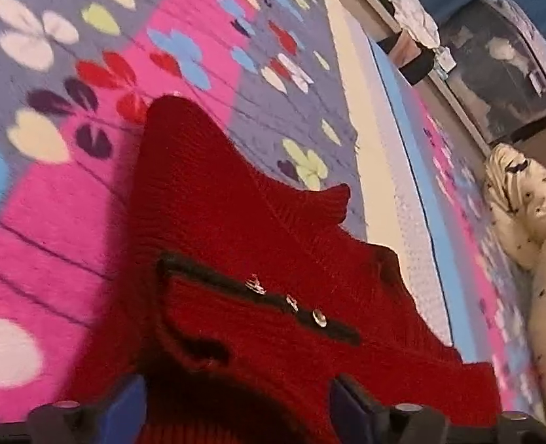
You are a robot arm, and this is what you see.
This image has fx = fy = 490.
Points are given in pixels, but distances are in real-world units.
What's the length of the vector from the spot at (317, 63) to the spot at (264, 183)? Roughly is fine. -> 46 cm
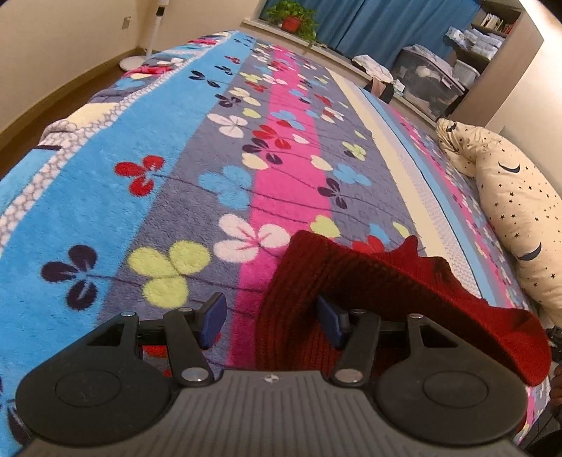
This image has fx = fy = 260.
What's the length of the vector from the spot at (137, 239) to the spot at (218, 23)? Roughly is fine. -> 193 cm
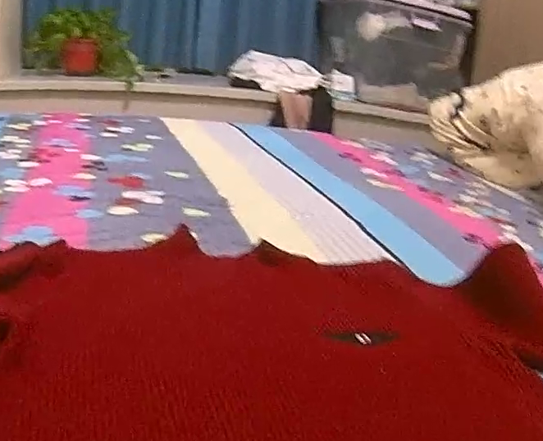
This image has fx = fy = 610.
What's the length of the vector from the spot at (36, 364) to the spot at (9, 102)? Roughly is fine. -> 190 cm
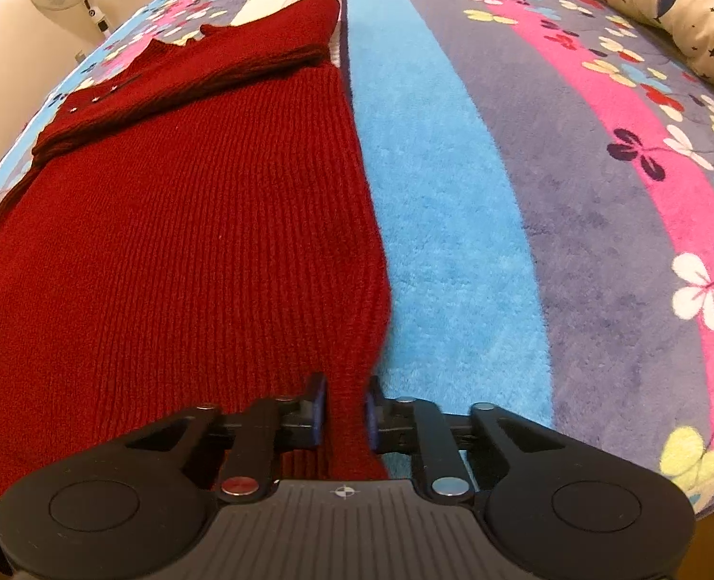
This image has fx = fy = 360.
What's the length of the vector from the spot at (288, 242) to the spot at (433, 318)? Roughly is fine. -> 9 cm
